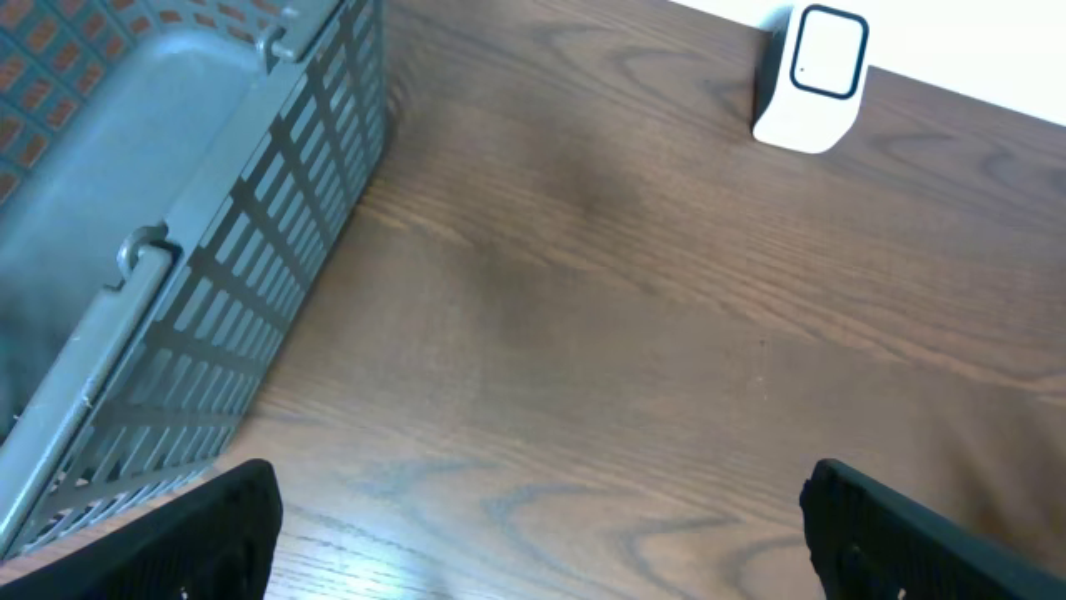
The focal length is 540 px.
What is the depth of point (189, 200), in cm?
24.0
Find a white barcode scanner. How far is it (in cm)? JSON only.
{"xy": [811, 69], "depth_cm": 52.8}
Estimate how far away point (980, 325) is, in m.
0.56
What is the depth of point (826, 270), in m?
0.56
